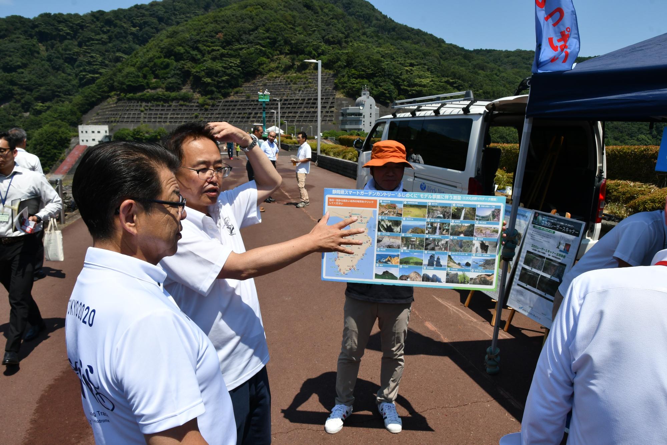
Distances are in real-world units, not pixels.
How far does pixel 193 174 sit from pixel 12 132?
198 inches

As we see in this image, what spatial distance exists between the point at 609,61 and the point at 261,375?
3226 mm

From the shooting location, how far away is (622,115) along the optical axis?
2535 mm

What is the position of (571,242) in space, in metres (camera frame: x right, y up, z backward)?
(2.30, -0.19, -3.78)

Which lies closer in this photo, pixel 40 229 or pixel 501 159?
pixel 40 229

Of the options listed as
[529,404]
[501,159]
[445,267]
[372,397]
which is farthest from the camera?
[501,159]

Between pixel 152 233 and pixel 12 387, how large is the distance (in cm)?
356

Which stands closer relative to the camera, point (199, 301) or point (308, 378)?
point (199, 301)

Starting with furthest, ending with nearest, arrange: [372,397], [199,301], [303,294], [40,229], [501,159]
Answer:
1. [501,159]
2. [303,294]
3. [40,229]
4. [372,397]
5. [199,301]

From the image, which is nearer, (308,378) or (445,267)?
(445,267)

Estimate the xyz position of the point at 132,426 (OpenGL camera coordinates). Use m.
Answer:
(-0.52, -0.53, -1.01)

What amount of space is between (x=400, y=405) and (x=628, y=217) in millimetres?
2158

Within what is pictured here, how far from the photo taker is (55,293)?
216 inches

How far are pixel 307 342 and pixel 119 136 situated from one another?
84.7 m

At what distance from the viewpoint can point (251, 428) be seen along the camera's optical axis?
1964 millimetres

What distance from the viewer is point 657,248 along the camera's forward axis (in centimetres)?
235

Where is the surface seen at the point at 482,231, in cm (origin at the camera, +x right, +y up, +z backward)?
(103, -6, -269)

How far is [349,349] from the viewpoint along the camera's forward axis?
9.37ft

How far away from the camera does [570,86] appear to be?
285 centimetres

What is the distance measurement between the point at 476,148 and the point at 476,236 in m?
3.12

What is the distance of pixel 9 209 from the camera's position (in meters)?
3.83

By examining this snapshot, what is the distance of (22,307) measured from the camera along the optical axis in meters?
3.87

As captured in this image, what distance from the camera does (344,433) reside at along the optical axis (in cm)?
289
